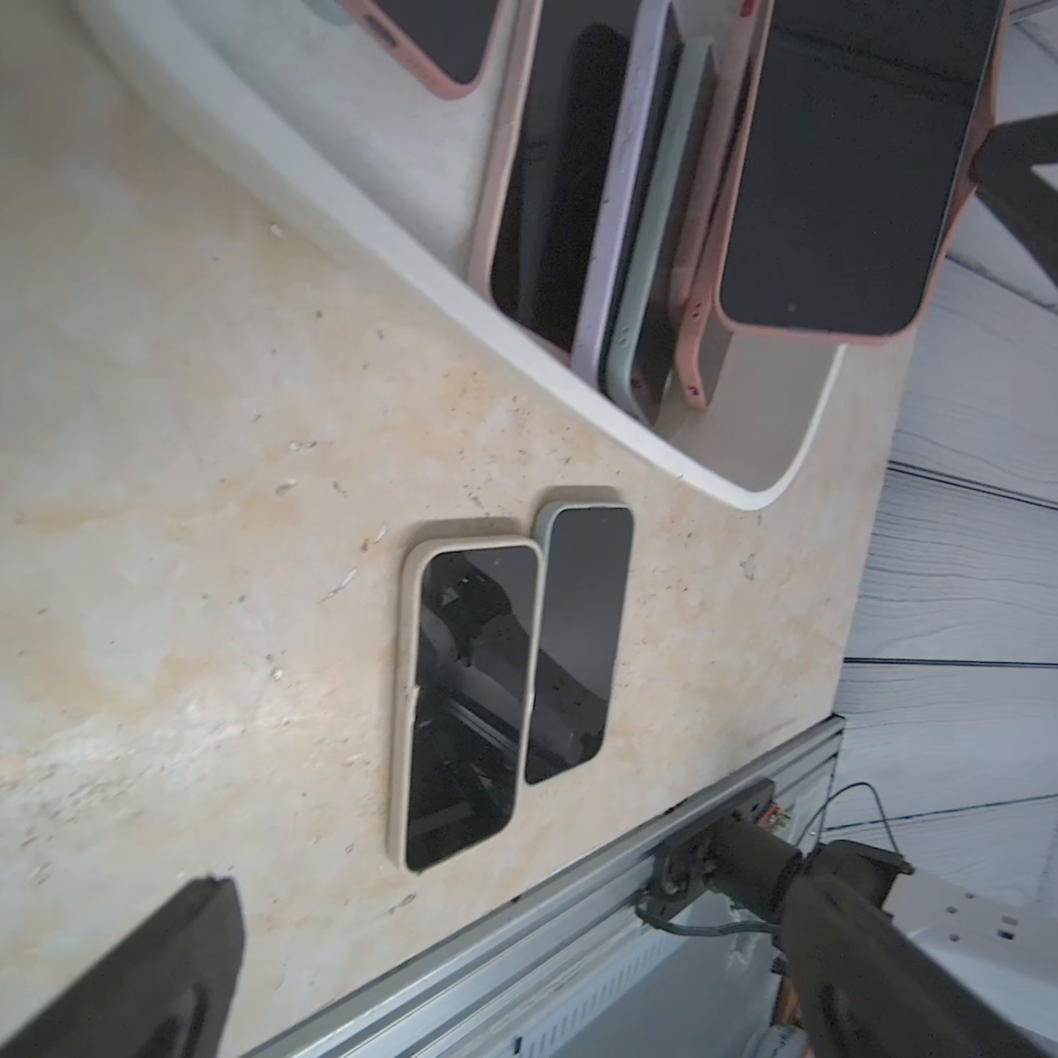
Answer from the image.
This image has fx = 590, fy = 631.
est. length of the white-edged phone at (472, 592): 14.7 cm.
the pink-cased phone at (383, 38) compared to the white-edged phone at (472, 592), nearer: The pink-cased phone.
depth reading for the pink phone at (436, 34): 18.9 cm.
